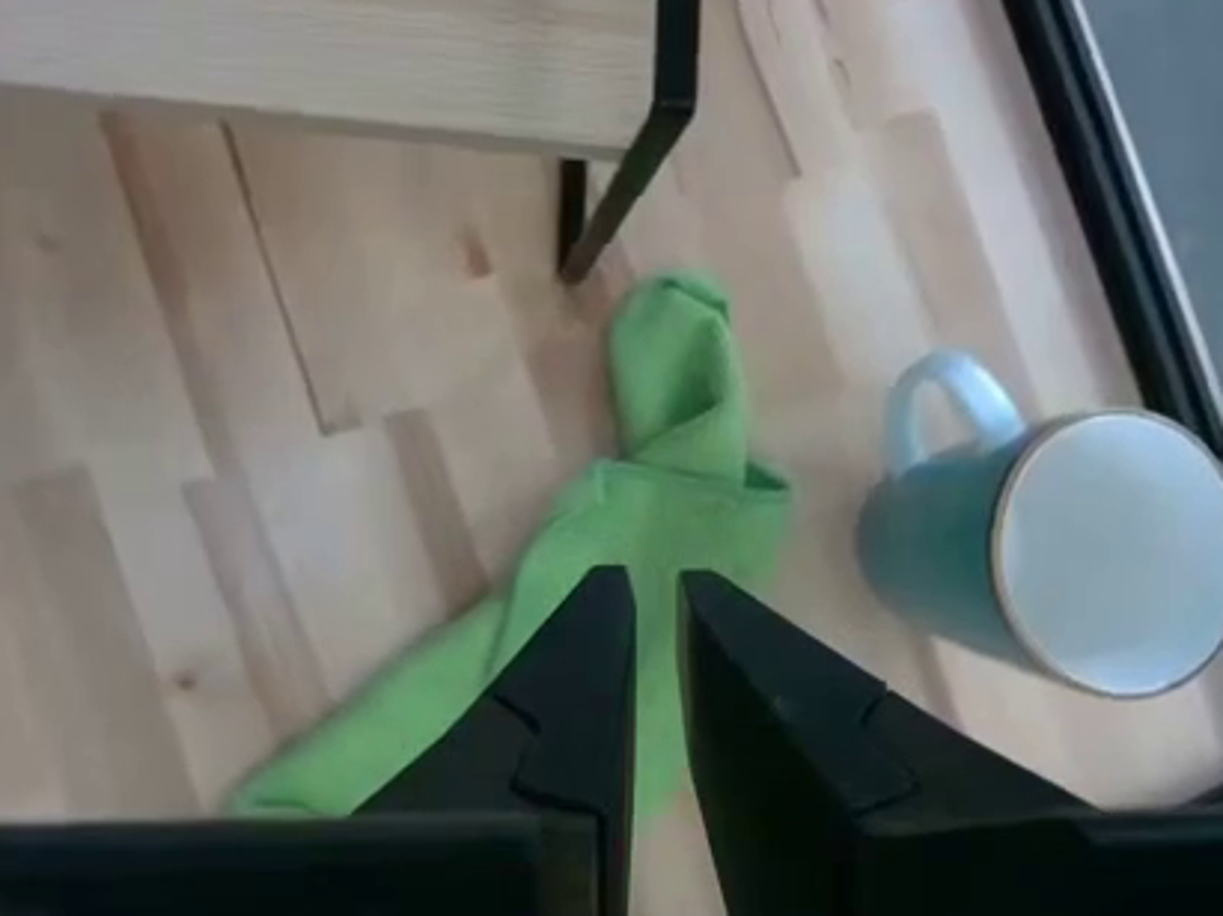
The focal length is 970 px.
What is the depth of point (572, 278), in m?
0.401
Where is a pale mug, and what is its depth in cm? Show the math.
Location: (1066, 542)
Endpoints: (1016, 668), (1093, 415)
Apparent span = √((1093 − 1016)² + (668 − 415)²) = 264 px
Physical span ≈ 8.6 cm
Distance = focal length × physical span ÷ apparent span = 970 × 8.6 ÷ 264 = 31.6 cm
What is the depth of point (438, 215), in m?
0.403
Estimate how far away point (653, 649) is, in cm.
38.0
